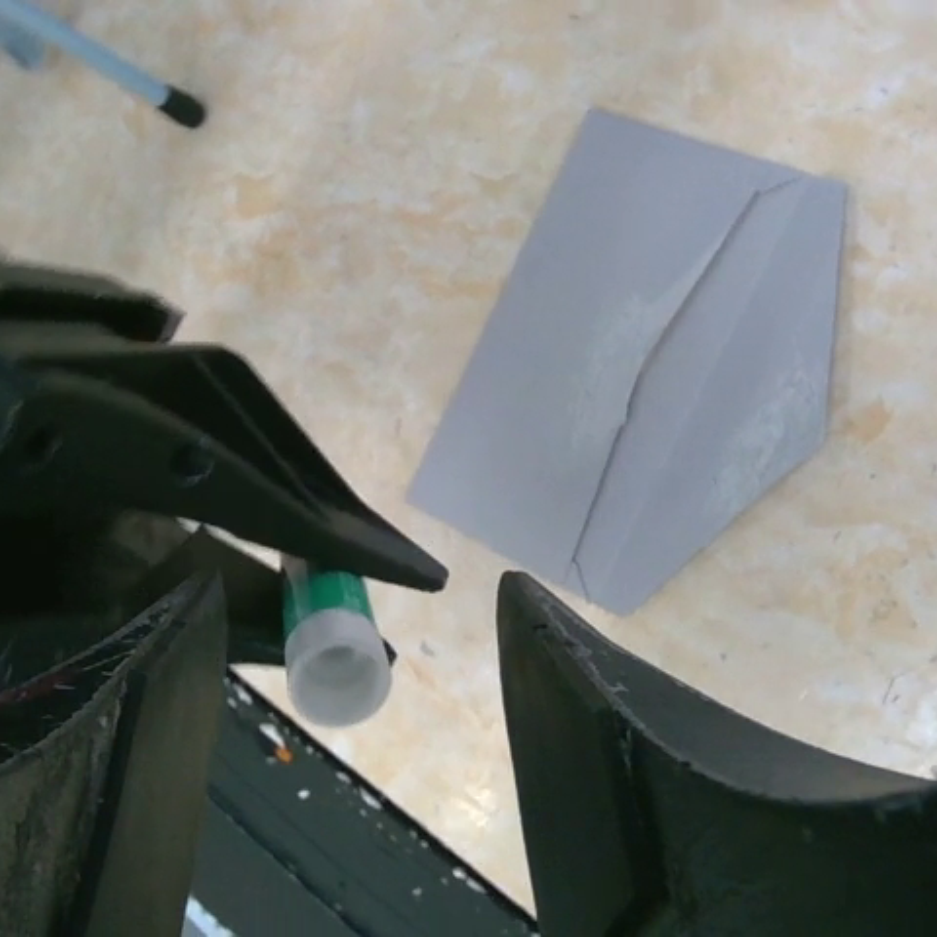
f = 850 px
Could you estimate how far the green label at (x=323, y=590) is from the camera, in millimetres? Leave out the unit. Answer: 173
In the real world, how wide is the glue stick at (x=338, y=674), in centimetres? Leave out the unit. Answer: 1.8
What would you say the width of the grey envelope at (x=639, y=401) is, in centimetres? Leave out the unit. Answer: 16.8
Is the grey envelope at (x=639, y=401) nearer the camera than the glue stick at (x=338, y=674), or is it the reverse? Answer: glue stick
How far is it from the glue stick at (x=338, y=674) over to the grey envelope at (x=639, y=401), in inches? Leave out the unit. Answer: 11.3
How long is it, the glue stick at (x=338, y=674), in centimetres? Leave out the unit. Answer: 3.2
